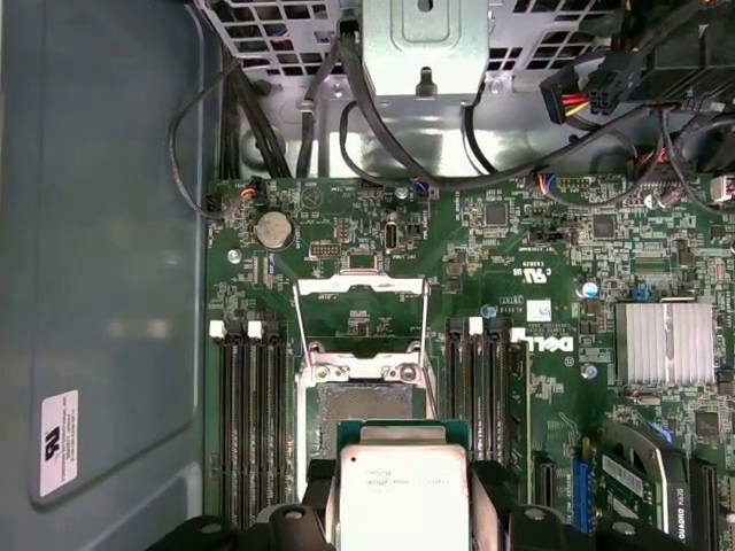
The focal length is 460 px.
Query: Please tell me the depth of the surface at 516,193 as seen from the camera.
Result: 25.1cm
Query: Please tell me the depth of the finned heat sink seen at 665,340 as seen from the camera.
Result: 23.1cm
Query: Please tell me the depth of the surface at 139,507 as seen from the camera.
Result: 19.4cm
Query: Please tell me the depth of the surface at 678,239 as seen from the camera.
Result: 24.3cm
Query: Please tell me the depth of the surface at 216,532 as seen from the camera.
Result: 9.6cm
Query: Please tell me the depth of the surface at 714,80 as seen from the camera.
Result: 18.6cm
